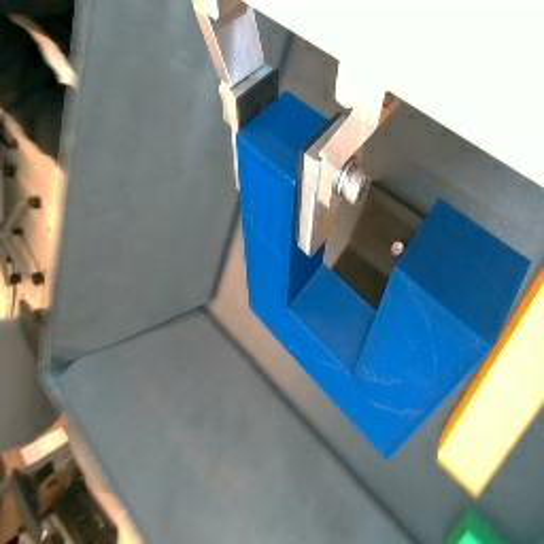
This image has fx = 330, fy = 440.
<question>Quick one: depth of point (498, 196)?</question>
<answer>roughly 11.3in</answer>
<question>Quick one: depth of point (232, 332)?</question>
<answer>roughly 18.6in</answer>
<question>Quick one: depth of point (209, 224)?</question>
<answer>roughly 17.2in</answer>
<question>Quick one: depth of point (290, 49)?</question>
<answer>roughly 14.9in</answer>
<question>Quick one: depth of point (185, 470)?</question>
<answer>roughly 16.0in</answer>
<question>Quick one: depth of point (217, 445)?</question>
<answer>roughly 16.3in</answer>
